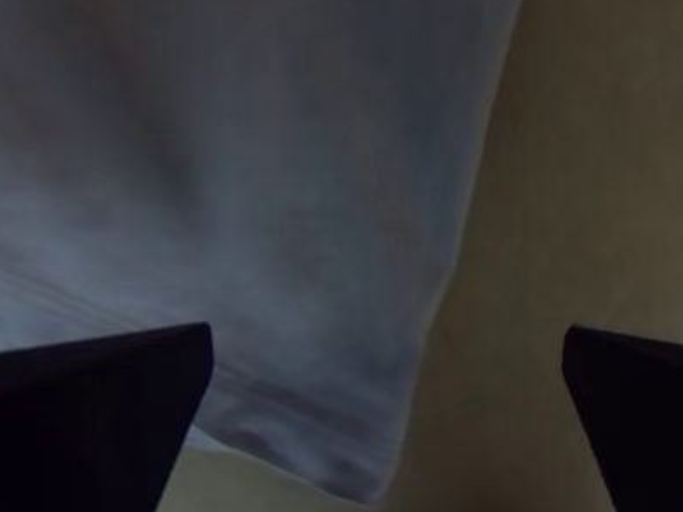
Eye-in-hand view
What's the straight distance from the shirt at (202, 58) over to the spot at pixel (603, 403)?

Roughly 12.4cm.

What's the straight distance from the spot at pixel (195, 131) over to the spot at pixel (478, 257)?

Roughly 8.1cm.

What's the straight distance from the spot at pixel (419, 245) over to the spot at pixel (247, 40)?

Roughly 7.0cm.

